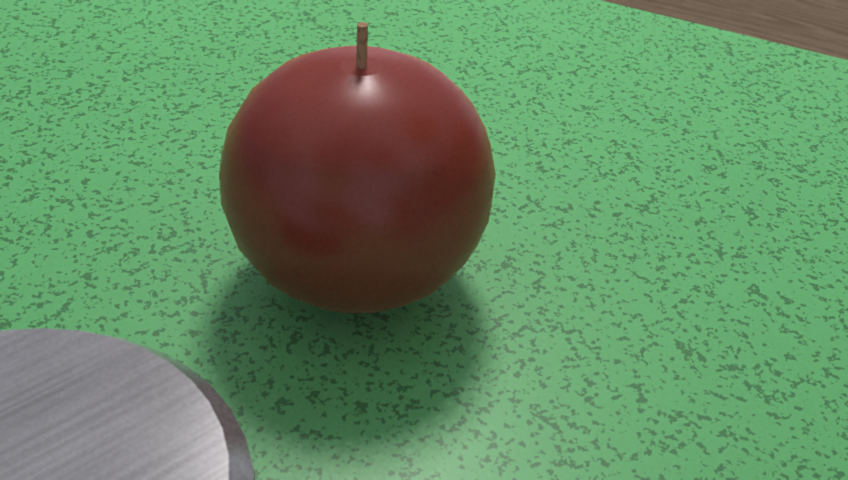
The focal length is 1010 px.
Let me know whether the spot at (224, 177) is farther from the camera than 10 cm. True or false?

true

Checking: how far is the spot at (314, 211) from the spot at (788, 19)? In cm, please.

195.2 cm

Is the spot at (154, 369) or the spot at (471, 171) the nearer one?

the spot at (154, 369)

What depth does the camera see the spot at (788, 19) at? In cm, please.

197.4 cm

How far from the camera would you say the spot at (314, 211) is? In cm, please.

21.6 cm

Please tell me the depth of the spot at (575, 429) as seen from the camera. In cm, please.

22.8 cm

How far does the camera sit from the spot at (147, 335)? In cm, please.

24.4 cm

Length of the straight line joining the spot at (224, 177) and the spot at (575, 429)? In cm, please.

9.9 cm

